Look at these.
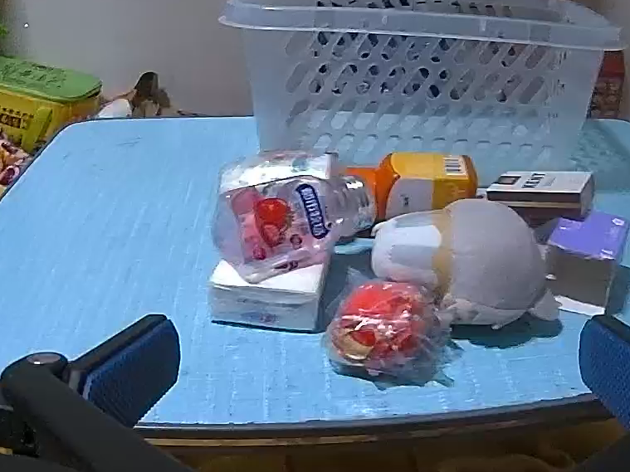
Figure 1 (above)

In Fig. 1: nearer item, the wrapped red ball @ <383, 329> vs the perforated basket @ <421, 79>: The wrapped red ball.
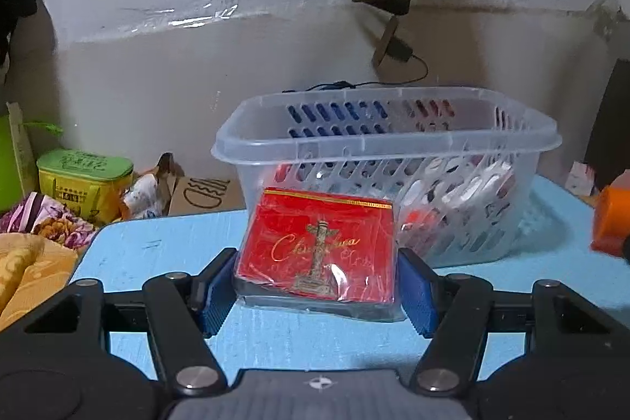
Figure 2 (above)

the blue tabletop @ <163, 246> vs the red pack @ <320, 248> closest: The red pack.
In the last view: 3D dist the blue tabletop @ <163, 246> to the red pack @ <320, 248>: 0.312 m.
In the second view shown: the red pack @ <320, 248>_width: 0.051 m.
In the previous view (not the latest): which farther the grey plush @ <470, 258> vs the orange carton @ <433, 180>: The orange carton.
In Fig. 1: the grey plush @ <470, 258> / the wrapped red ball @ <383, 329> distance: 0.055 m.
